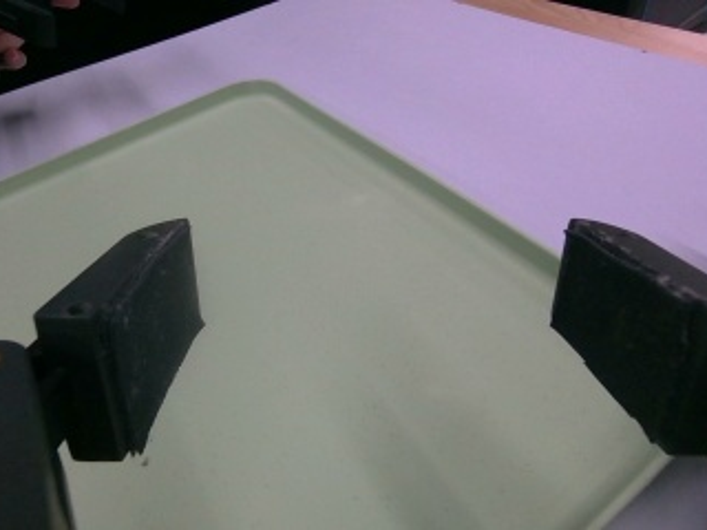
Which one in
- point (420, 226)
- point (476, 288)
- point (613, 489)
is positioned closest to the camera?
point (613, 489)

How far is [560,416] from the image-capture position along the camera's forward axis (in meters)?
0.17

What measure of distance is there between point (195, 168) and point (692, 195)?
11.69 inches

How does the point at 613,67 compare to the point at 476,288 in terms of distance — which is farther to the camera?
the point at 613,67

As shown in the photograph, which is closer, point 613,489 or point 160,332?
point 160,332

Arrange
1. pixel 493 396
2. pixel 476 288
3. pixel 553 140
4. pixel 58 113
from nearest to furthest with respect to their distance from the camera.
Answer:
pixel 493 396 → pixel 476 288 → pixel 553 140 → pixel 58 113

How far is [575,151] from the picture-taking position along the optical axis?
288mm

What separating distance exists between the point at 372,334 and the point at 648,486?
111mm

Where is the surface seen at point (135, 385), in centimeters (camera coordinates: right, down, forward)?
(-3.5, 1.9, 7.7)

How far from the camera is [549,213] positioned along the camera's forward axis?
25.3 centimetres

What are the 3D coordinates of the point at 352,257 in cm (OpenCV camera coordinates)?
(-0.1, -0.4, 24.5)

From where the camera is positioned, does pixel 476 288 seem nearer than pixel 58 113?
Yes

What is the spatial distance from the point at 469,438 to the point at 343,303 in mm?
83

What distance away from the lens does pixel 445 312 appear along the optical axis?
21.2 centimetres

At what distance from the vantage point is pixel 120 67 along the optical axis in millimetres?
508

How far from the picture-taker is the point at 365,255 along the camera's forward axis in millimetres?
245

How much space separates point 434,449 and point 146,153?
299 mm

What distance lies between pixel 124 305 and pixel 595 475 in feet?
0.51

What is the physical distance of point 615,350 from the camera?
0.09 meters

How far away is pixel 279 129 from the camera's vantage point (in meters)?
0.35

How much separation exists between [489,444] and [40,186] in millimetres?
345

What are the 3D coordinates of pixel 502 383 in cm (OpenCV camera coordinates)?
(5.7, 4.5, 18.5)

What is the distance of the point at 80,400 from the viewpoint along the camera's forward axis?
71 mm
